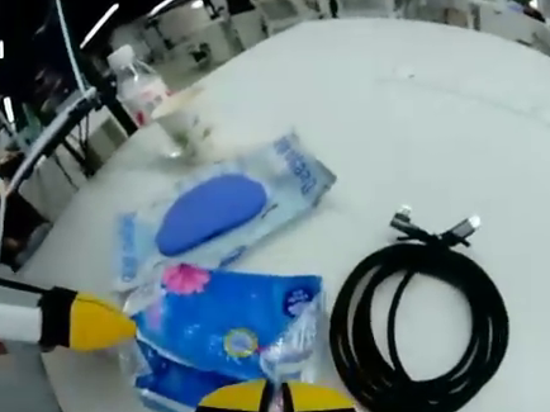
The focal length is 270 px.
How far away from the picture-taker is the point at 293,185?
228 millimetres

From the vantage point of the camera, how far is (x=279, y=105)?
0.372 m

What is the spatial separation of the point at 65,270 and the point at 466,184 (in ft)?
1.615

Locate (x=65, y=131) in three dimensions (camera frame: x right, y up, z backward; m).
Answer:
(-0.400, 0.169, -0.395)

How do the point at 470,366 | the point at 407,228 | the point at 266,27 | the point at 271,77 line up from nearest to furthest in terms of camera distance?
the point at 470,366, the point at 407,228, the point at 271,77, the point at 266,27

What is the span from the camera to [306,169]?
0.737ft

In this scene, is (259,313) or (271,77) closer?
(259,313)

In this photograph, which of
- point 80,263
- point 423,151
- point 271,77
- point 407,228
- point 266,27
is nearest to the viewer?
point 407,228

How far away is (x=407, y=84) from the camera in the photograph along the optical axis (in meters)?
0.329

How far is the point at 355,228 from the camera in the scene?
19.5cm

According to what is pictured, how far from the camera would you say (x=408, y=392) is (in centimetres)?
10.3

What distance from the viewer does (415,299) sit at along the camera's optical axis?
0.145 meters

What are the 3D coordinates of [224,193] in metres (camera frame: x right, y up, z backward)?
(-0.046, 0.012, -0.249)

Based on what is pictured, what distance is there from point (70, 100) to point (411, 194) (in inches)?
25.61

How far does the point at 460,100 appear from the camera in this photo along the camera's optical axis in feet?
0.902

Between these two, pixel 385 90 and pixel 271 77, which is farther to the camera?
pixel 271 77

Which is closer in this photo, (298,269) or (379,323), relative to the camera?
(379,323)

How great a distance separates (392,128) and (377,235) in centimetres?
14.2

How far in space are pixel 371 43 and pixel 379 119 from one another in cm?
36.1

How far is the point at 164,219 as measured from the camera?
25.4cm

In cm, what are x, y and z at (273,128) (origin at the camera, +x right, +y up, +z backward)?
(-0.2, 9.7, -32.9)

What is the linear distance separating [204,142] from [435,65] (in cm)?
40.3

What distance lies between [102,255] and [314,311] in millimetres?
280
